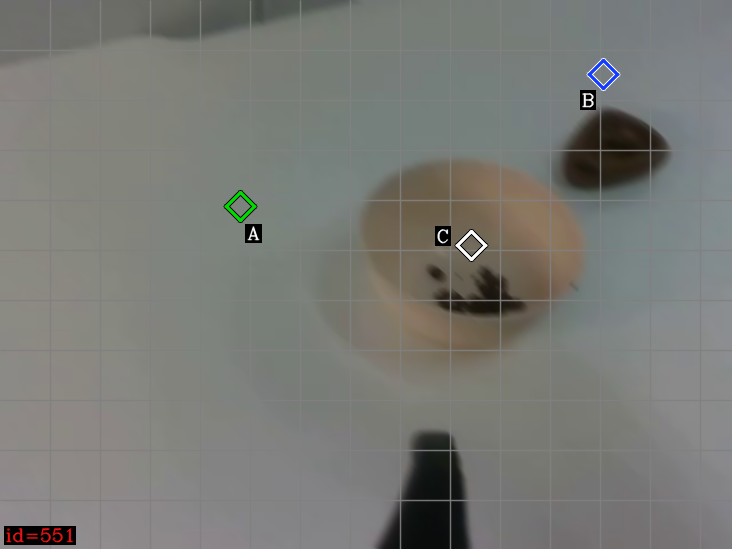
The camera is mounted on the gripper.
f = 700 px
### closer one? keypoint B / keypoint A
keypoint A

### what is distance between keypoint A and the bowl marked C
approximately 0.184 m

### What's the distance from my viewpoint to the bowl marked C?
approximately 0.529 m

